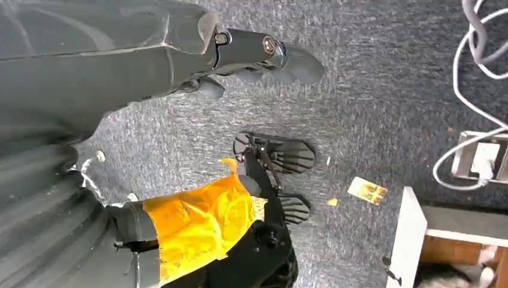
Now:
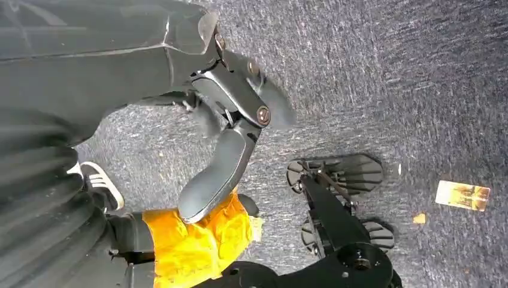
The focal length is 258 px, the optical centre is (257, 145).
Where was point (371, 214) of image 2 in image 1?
[296, 191]
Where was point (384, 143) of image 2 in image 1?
[322, 137]
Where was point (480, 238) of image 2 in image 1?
[370, 223]
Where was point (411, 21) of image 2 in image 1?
[372, 37]
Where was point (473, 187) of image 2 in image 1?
[376, 186]
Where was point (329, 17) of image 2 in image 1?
[305, 8]
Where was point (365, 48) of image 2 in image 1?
[329, 50]
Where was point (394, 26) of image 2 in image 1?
[357, 37]
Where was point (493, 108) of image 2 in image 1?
[408, 131]
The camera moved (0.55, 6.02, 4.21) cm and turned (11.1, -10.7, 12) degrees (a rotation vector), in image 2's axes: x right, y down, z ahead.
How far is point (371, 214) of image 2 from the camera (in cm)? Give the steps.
Same point in image 1: (296, 191)
Lens distortion: small
Corrected for the turn = (296, 191) rotated by (-11.1, 10.7, -12) degrees = (366, 233)
Shift in y = 233 − 214 = 19 px
Pixels from centre = 233 − 145 = 88 px
Depth = (focal length × move down − pixels from centre × move ahead) / shift = (258 × 6.02 − 88 × 4.21) / 19 = (1553.16 − 370.48) / 19 = 1182.68 / 19 = 62.2 cm
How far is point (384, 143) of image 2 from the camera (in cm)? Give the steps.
Same point in image 1: (322, 137)
Lens distortion: small
Corrected for the turn = (322, 137) rotated by (-11.1, 10.7, -12) degrees = (379, 168)
Shift in y = 168 − 143 = 25 px
Pixels from centre = 168 − 145 = 23 px
Depth = (focal length × move down − pixels from centre × move ahead) / shift = (258 × 6.02 − 23 × 4.21) / 25 = (1553.16 − 96.83) / 25 = 1456.33 / 25 = 58.3 cm
